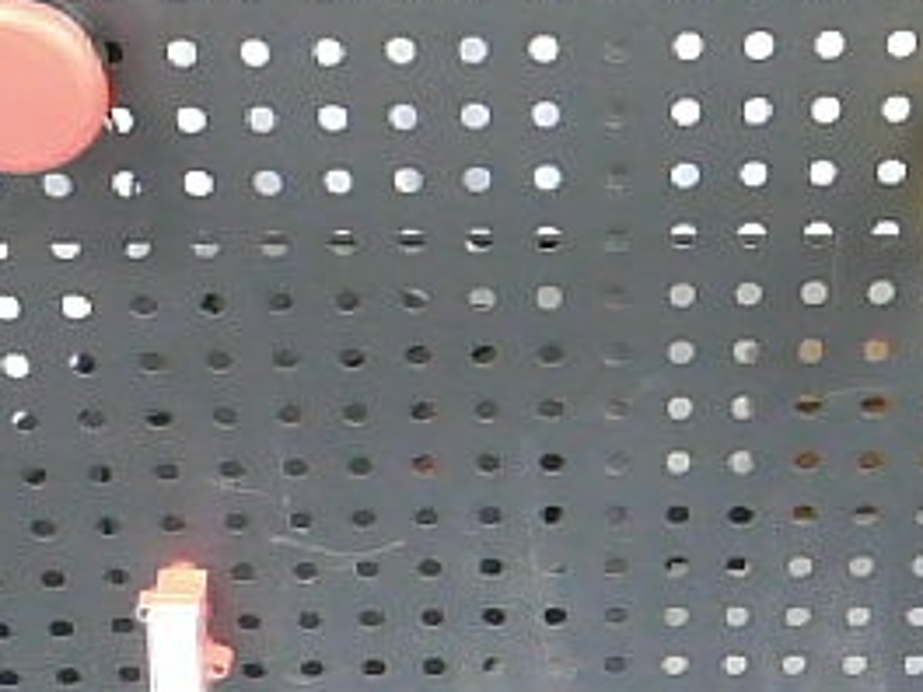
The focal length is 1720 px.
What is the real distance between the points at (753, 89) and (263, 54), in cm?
10.8
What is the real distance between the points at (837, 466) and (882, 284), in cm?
5.1
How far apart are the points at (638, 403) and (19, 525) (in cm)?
15.9
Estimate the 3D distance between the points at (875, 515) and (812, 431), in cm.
2.9
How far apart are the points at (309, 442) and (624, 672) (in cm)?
10.6
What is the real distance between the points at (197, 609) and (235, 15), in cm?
15.4
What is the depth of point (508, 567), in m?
0.440
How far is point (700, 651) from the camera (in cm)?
45.2
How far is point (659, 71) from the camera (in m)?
0.383
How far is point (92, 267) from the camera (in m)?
0.398
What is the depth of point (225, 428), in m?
0.418
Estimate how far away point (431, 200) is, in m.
0.395
